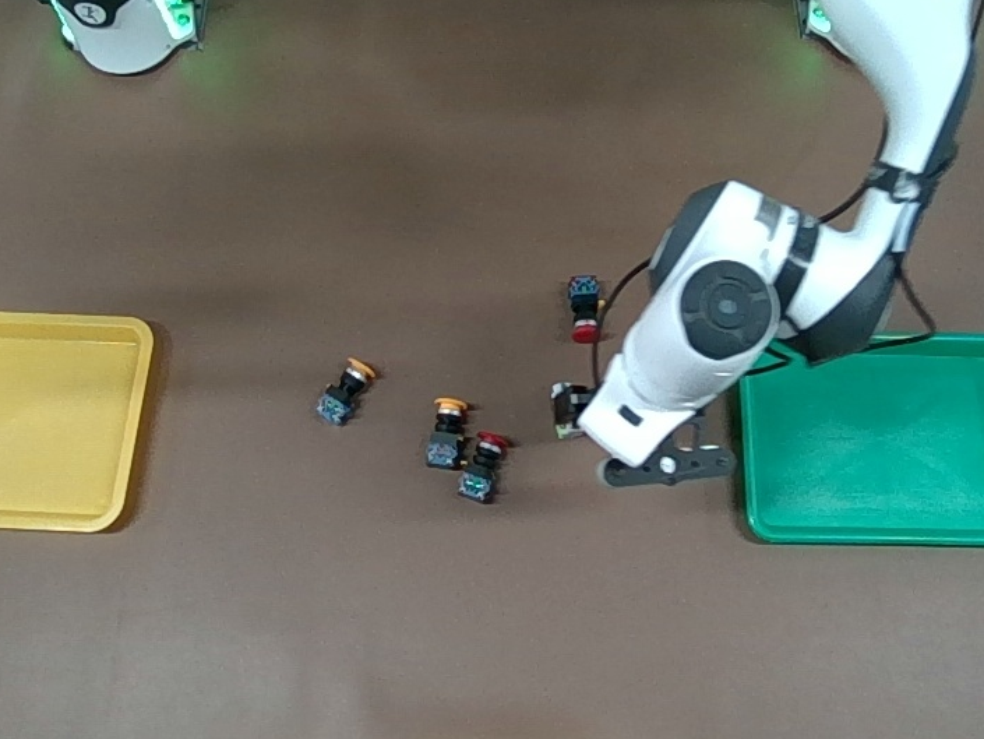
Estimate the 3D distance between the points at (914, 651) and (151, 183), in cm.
109.9
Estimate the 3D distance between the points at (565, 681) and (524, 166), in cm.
64.7
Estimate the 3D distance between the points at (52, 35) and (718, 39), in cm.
94.2
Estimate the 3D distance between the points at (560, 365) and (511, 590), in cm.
27.6
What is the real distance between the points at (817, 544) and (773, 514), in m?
0.056
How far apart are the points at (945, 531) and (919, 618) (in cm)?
10.3
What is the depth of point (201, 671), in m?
1.006
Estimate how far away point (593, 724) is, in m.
0.975
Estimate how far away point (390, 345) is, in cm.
113.6
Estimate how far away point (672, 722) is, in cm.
97.9
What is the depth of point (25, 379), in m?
1.124
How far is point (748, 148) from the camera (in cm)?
122.0
